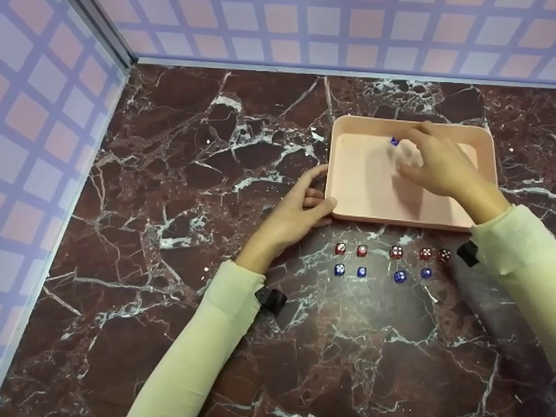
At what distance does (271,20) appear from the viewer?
0.58 metres

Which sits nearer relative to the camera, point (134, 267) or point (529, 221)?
point (529, 221)

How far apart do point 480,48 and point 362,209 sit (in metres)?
0.39

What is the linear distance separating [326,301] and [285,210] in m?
0.15

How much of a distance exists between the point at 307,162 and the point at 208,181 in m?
0.18

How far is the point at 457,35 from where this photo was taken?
52.3 cm

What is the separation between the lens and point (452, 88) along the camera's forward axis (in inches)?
22.36

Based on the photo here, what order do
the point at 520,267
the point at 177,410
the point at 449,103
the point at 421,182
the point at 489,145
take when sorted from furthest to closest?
the point at 449,103, the point at 489,145, the point at 421,182, the point at 177,410, the point at 520,267

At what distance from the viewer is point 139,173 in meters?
0.58

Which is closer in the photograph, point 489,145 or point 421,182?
point 421,182

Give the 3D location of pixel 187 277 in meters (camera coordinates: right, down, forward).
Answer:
(-0.138, 0.107, 0.496)

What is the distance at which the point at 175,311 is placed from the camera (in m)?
0.48

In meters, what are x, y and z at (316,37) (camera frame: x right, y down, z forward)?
(0.076, -0.331, 0.591)

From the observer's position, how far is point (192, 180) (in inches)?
22.16

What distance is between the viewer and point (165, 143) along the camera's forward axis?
0.60 meters

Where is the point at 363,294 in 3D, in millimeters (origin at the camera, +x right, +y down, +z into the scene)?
(130, 130, 447)

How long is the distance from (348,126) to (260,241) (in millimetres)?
288

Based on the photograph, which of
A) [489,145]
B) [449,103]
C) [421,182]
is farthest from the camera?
[449,103]

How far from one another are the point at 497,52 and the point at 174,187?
650 millimetres

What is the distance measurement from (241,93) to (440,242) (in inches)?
18.24

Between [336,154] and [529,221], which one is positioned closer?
[529,221]

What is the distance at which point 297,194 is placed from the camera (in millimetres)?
448

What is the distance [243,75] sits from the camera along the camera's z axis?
25.05 inches
